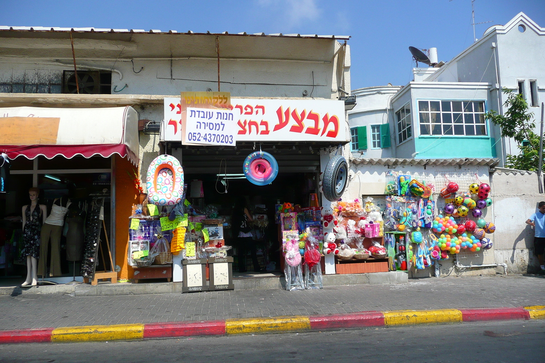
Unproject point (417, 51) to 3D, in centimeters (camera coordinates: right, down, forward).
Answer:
(891, -798, 2281)

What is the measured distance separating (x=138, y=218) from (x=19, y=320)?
2.69 m

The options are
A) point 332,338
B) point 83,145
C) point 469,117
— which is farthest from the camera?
point 469,117

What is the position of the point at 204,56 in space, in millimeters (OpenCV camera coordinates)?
(-1727, -3171, 9422)

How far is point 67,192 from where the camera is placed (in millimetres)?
8766

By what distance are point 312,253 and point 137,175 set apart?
431 centimetres

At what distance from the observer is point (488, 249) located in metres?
9.53

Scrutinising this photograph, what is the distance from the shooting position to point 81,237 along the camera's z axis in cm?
854

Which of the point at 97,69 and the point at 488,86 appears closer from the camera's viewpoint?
the point at 97,69

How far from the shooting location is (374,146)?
65.0 feet

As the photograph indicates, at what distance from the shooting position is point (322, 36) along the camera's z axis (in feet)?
28.6

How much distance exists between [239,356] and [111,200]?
5454 millimetres

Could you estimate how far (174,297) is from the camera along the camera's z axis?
741cm

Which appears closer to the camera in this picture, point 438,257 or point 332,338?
point 332,338

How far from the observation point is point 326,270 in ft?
27.6

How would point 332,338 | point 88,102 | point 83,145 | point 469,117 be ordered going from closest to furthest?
point 332,338 → point 83,145 → point 88,102 → point 469,117

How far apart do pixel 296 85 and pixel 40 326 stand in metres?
7.52

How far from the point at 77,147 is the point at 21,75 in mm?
3846

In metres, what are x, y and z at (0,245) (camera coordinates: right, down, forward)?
(-6.46, 1.52, 8.79)

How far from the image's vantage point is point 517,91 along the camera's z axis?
16234 millimetres

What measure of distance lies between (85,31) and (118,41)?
1.20m

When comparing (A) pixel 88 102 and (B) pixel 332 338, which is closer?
(B) pixel 332 338

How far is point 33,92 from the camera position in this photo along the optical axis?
9141 mm
